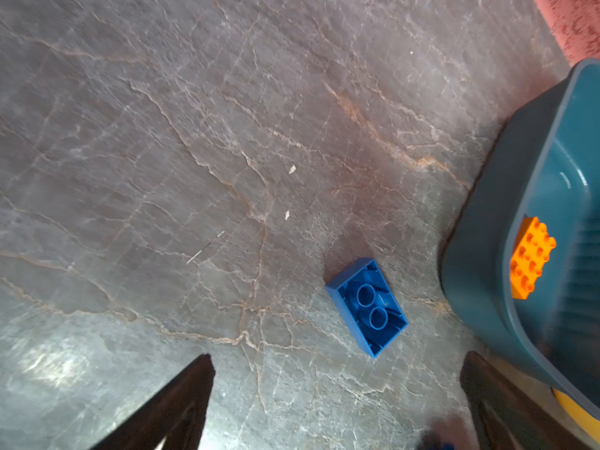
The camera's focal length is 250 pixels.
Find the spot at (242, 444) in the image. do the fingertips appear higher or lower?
Higher.
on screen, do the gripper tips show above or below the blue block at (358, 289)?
Below.
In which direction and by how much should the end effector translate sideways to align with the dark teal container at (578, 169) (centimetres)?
27.1 cm right.
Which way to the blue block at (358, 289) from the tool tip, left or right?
Right.
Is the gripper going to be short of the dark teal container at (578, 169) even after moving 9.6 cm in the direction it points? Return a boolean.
True
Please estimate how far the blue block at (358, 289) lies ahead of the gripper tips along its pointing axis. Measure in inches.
2.4 in.
